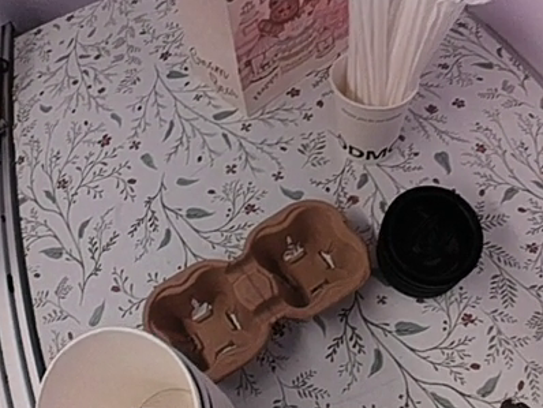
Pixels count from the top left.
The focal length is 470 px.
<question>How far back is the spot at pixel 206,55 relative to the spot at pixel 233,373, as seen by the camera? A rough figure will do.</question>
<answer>0.12 m.</answer>
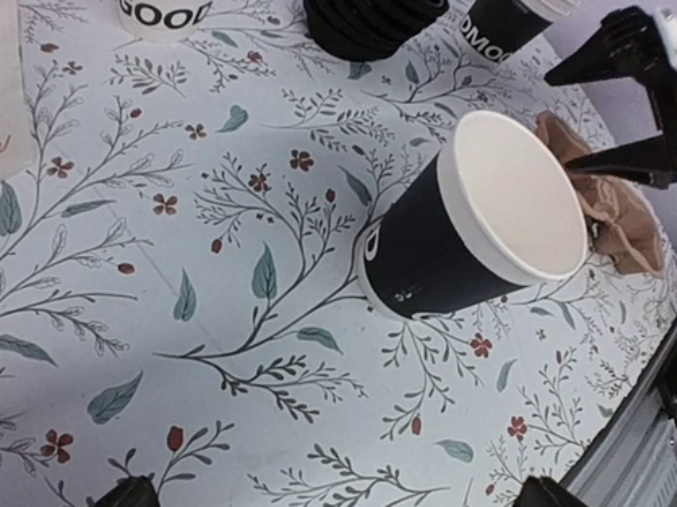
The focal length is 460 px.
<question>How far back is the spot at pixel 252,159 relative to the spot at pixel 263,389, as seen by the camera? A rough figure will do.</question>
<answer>0.05 m.</answer>
